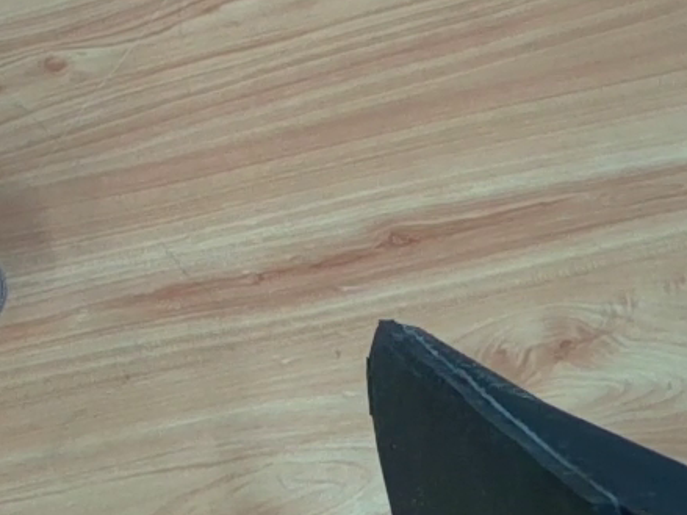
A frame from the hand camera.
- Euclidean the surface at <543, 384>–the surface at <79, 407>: 17 centimeters
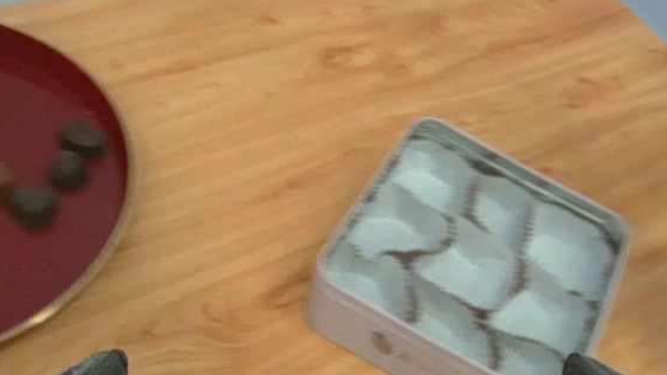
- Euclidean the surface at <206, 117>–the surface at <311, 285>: 19 centimeters
